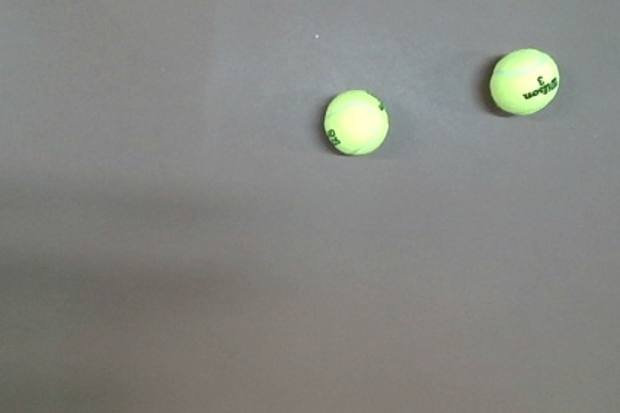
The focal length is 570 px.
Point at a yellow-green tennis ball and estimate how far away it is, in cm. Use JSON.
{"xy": [524, 79], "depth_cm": 57.6}
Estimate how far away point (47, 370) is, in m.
0.654
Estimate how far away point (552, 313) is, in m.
0.675
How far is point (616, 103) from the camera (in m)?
0.640
